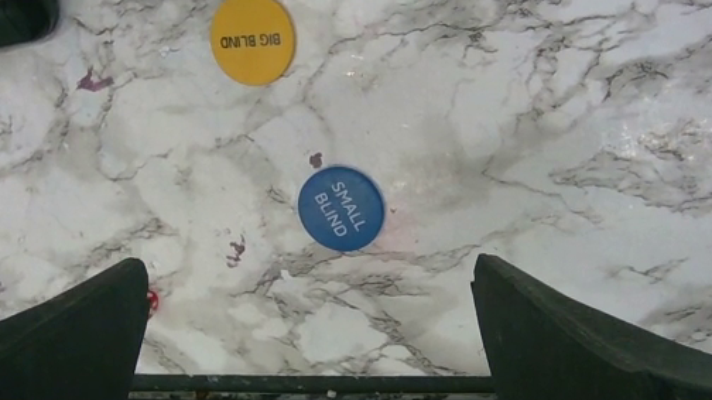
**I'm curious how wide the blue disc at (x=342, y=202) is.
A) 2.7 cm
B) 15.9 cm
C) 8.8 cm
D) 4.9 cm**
D

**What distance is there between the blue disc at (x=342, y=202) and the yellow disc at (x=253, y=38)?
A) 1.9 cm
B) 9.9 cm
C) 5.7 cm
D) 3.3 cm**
B

